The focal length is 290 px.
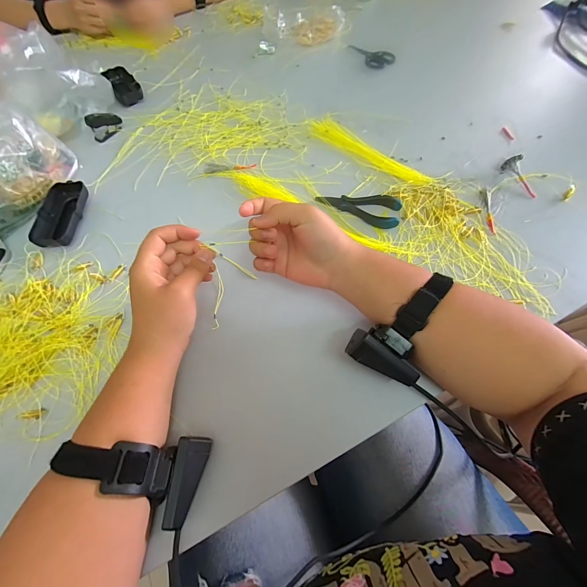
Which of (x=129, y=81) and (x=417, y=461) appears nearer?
(x=417, y=461)

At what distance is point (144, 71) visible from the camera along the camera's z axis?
24.32 inches

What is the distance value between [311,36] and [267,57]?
0.357 ft

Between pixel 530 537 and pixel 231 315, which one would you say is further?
pixel 231 315

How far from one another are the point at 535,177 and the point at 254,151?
0.457 meters

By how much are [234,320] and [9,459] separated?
0.264m

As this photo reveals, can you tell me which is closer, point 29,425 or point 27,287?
point 29,425

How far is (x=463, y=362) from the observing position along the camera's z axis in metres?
0.260

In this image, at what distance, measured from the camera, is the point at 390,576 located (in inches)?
9.27

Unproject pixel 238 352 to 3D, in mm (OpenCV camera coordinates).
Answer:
(-67, 73, 355)

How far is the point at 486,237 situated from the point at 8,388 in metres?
0.603

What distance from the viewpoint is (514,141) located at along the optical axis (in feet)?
1.582

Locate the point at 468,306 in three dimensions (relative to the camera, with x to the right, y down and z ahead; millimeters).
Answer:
(161, 12, 265)

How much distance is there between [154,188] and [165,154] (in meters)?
0.076

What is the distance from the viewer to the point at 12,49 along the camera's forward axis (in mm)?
396

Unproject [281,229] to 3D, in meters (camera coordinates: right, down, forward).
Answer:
(-0.013, -0.071, 0.320)

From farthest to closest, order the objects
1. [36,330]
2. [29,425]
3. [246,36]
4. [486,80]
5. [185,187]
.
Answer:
[246,36] → [486,80] → [185,187] → [36,330] → [29,425]

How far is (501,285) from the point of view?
365mm

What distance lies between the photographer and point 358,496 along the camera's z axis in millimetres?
425

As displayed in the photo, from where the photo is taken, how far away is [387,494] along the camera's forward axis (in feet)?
1.338

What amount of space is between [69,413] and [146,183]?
345 millimetres

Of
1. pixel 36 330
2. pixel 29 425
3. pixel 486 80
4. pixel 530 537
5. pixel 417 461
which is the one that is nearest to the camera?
pixel 530 537

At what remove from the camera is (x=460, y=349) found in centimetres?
25.9
